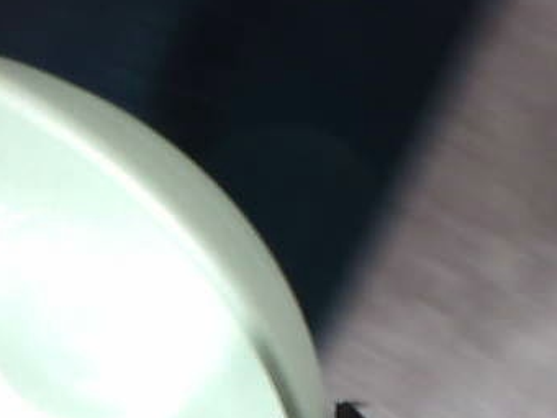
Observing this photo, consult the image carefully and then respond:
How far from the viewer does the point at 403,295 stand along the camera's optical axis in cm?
22.6

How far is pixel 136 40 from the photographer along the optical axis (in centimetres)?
23.3

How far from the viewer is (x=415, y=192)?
22.3 cm

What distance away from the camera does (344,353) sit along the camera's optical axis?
0.231 metres

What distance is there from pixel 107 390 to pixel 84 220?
0.128 ft

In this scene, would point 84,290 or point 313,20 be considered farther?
point 313,20

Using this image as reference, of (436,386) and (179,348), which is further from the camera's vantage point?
(436,386)

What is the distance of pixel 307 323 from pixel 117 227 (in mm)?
100

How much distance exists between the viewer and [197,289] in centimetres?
14.3

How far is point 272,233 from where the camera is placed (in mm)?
230

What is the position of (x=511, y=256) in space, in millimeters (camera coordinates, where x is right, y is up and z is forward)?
(70, -14, 218)

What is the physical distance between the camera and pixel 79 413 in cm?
16.2

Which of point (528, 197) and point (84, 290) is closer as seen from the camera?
point (84, 290)

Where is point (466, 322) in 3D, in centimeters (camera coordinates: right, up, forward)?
(5.7, -3.5, 22.3)

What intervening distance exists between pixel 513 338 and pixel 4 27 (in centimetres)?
18.5

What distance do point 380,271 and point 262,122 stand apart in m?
0.058

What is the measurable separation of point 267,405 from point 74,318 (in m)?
0.045

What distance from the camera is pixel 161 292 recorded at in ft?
0.482

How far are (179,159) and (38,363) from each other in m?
0.064

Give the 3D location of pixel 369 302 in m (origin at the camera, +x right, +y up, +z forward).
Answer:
(0.028, -0.029, 0.228)

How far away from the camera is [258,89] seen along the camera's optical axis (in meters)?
0.227
